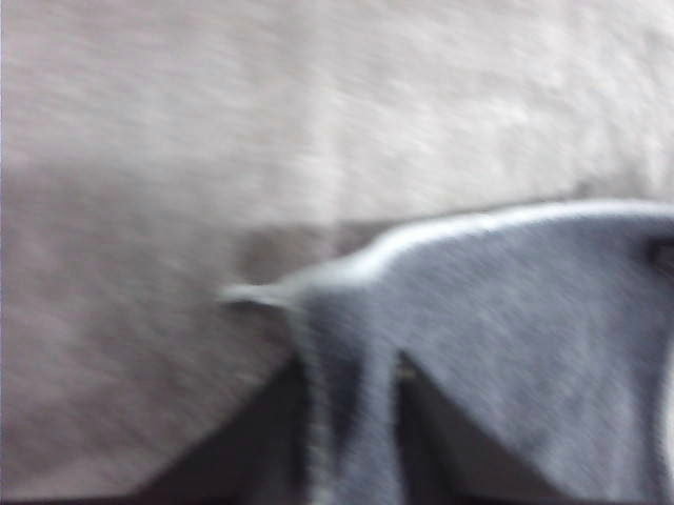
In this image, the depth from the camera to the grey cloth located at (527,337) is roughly 19 centimeters.
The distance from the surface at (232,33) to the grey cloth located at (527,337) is 15 centimeters.
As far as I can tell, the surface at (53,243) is 9 centimeters from the camera.
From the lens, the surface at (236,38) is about 12 centimeters away.
